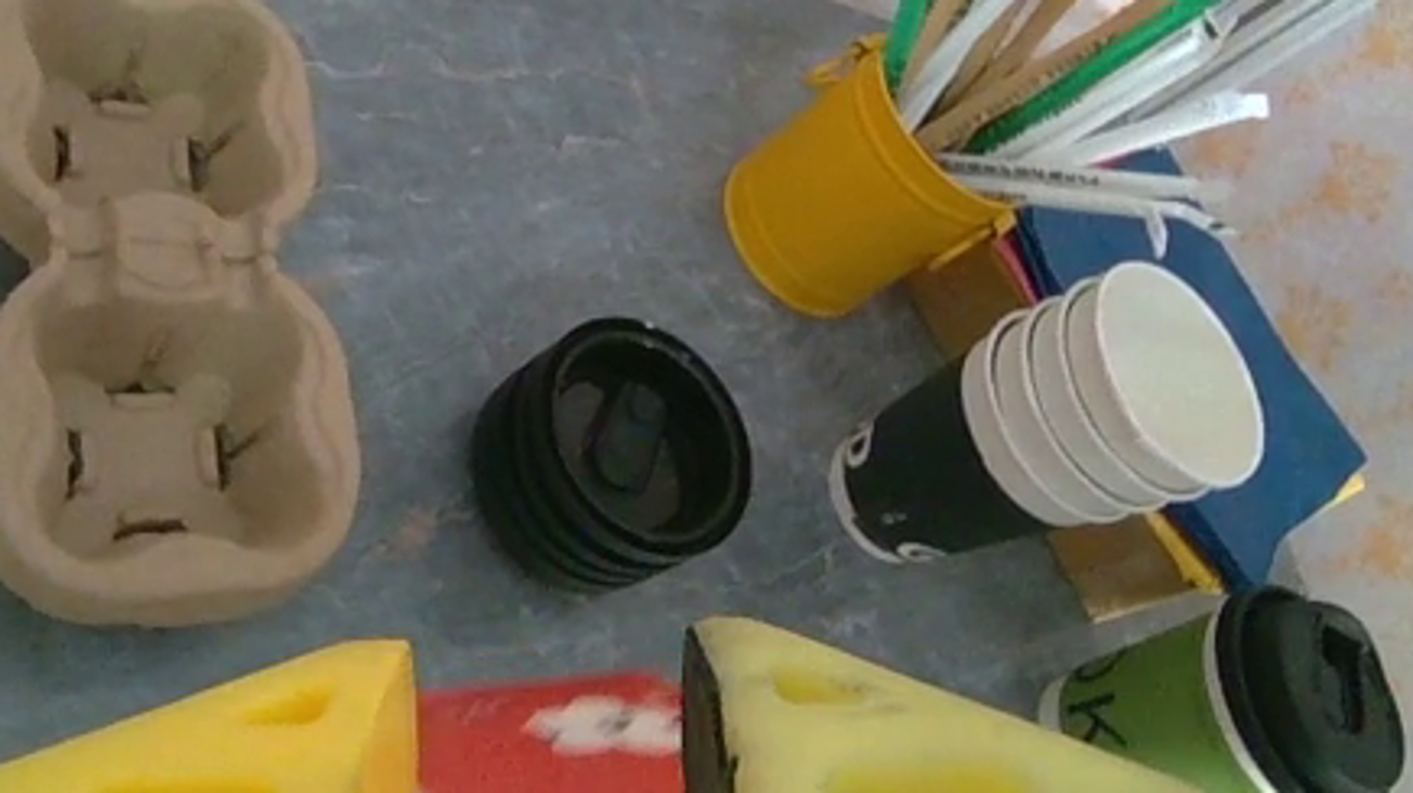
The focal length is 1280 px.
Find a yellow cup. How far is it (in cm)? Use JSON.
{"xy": [839, 206], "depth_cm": 57.4}
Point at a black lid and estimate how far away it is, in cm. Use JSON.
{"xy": [1310, 700], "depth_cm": 47.7}
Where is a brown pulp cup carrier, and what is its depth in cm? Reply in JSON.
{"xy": [160, 401], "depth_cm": 40.4}
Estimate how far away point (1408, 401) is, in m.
0.75
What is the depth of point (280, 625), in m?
0.42
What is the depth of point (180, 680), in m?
0.40
